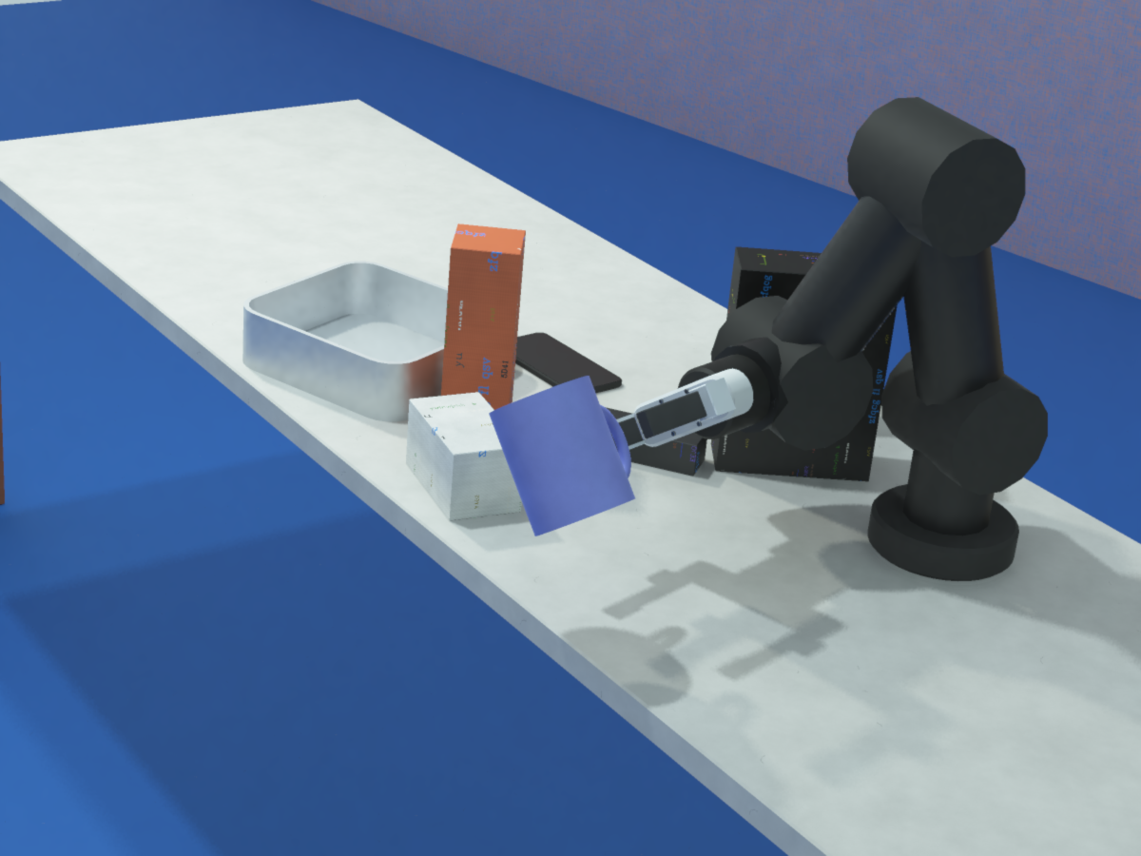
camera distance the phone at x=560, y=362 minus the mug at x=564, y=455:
0.62 metres
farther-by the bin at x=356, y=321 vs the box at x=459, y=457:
0.43 metres
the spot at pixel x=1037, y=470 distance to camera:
4.09 metres
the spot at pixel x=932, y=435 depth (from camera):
1.97 metres
